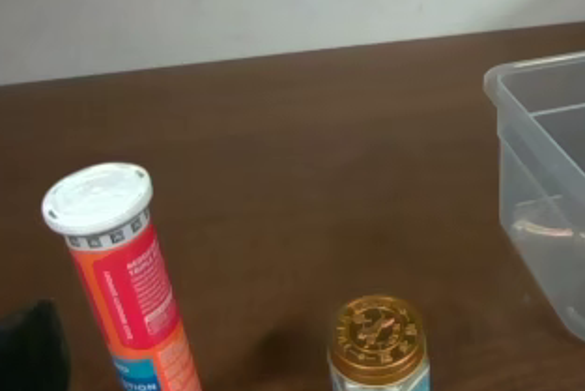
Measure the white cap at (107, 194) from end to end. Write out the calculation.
Physical size ≈ 3.4 cm
Opposite edges: (44, 216), (150, 181)
Apparent size = √((150 − 44)² + (216 − 181)²) = 112 px
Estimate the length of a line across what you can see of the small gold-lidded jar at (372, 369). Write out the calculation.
Physical size ≈ 3.8 cm
Opposite edges: (331, 369), (427, 369)
Apparent size = 427 − 331 = 96 px
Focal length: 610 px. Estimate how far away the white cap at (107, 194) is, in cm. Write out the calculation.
Depth = focal length × physical size / apparent size = 610 × 3.4 / 112 = 18.5 cm
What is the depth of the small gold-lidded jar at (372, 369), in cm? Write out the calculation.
Depth = focal length × physical size / apparent size = 610 × 3.8 / 96 = 24.1 cm
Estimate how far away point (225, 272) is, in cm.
35.5
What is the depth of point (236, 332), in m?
0.315
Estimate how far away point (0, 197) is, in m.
0.435
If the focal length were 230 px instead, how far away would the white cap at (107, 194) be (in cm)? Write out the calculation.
Depth = focal length × physical size / apparent size = 230 × 3.4 / 112 = 7.0 cm
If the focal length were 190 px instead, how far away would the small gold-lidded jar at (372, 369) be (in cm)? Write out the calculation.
Depth = focal length × physical size / apparent size = 190 × 3.8 / 96 = 7.5 cm
